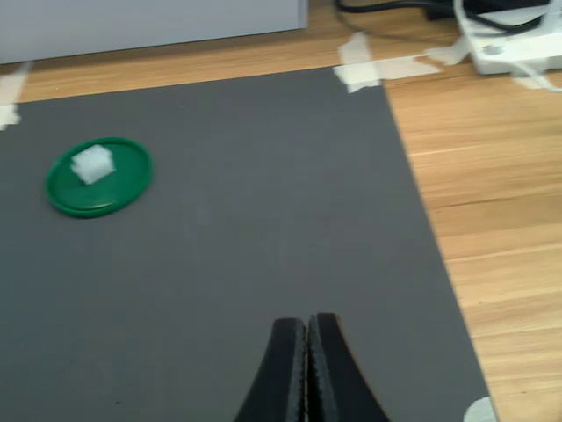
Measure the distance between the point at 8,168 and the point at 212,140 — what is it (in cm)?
18.1

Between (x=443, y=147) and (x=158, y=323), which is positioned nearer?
(x=158, y=323)

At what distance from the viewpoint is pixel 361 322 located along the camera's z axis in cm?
36.0

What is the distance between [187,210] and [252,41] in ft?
0.776

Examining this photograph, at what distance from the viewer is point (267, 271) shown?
39.1 cm

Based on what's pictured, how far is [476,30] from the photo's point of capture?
1.740 ft

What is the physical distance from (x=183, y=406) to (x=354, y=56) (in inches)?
14.97

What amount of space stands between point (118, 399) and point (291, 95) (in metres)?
0.313

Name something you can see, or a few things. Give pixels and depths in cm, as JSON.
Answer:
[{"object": "dark grey mat", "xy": [263, 220], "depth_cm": 42.1}, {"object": "white power strip", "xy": [517, 52], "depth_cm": 50.9}, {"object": "green lid", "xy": [123, 188], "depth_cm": 44.7}, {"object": "white terminal", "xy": [91, 164], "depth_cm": 44.5}]

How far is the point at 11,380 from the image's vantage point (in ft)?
1.141

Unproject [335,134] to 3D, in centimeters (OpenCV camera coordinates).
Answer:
(4.8, -6.8, 47.9)

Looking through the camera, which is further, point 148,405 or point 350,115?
point 350,115

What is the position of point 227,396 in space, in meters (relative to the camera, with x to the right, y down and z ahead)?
(-0.033, 0.115, 0.333)

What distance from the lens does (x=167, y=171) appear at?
1.517ft

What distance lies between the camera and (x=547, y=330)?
34.9 centimetres

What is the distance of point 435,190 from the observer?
1.411ft

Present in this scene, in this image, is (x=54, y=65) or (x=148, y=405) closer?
(x=148, y=405)

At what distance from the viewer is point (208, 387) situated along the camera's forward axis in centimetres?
33.7
